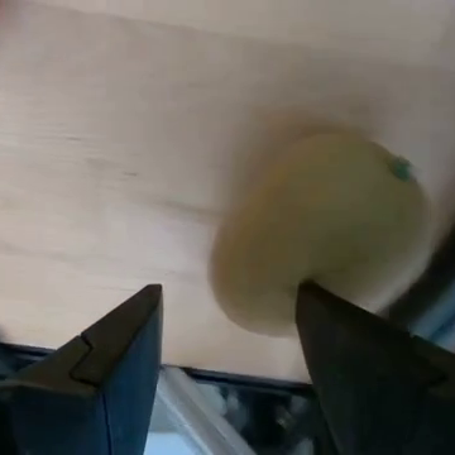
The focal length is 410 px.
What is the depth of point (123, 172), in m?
0.139
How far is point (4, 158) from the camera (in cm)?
14.0
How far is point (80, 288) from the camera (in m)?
0.189
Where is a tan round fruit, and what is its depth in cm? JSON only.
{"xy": [320, 234], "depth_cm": 10.4}
